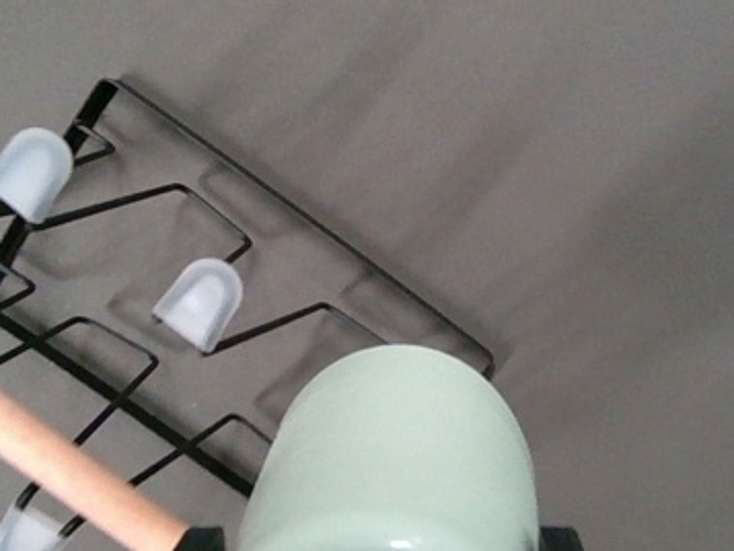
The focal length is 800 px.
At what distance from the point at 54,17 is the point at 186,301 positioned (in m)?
0.212

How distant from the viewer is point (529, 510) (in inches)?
6.02

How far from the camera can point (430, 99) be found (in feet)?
1.219

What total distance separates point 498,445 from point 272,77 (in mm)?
256

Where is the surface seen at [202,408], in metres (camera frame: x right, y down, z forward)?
(-0.082, 0.067, 0.404)

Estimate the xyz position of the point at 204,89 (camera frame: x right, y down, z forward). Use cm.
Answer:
(-7.5, -8.7, 37.9)

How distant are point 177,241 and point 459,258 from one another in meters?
0.136

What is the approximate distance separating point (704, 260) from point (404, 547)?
0.300 m

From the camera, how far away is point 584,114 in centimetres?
36.7

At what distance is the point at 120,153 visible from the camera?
1.270ft

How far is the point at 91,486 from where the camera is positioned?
0.735 ft

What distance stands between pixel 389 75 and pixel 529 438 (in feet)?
0.624

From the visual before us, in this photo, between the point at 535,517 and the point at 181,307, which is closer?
the point at 535,517

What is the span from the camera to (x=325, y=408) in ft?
0.571

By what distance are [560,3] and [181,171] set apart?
0.193m

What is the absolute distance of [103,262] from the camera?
397 mm

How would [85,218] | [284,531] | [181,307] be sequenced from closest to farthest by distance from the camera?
[284,531], [181,307], [85,218]

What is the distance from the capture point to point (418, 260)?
0.384 m

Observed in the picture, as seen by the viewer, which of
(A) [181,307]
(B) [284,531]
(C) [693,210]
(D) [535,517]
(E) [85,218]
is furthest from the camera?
(E) [85,218]

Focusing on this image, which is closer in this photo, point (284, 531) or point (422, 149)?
point (284, 531)

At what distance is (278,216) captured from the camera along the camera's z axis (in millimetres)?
386

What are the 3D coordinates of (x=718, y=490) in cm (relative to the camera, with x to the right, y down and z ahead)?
(17.9, 11.0, 39.1)

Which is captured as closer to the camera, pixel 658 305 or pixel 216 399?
pixel 658 305
